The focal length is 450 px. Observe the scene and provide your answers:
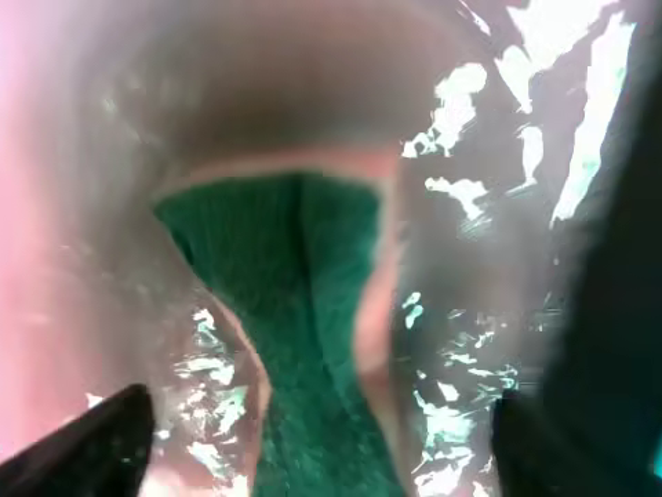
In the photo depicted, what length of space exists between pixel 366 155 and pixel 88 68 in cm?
6.9

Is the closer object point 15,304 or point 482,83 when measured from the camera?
point 482,83

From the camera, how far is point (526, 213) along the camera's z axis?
10.8 centimetres

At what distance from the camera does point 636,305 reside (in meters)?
0.113

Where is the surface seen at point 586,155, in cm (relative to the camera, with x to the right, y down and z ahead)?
(5.9, -2.1, 10.3)

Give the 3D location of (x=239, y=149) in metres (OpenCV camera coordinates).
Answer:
(-0.022, -0.023, 0.106)

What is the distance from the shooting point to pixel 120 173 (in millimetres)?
111

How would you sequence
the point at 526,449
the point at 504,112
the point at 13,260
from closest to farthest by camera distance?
the point at 526,449 → the point at 504,112 → the point at 13,260

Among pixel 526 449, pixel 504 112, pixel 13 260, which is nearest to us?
pixel 526 449

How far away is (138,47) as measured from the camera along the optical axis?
102mm

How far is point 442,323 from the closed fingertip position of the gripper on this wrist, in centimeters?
4.1

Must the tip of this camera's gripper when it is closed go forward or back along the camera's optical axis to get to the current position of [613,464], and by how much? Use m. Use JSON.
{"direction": "back", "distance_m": 0.032}

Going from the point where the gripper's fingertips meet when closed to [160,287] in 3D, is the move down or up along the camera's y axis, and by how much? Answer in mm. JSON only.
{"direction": "up", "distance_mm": 24}

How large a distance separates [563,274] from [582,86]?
0.044 meters

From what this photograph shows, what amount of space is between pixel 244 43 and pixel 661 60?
0.090 meters

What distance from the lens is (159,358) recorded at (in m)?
0.125

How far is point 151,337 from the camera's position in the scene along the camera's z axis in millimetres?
124

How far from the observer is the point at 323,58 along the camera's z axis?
10.0 centimetres

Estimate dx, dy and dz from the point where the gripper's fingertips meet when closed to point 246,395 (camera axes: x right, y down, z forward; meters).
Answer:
(-0.021, 0.007, 0.030)

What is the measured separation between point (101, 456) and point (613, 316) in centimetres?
11.9

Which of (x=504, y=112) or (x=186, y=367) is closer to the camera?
(x=504, y=112)

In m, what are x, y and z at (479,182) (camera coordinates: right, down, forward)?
(0.035, -0.016, 0.107)

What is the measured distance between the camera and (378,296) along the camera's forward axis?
0.373 feet

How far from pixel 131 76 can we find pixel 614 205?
0.386 feet

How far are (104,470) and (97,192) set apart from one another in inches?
2.68

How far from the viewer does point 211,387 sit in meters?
0.126

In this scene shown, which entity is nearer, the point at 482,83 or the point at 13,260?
the point at 482,83
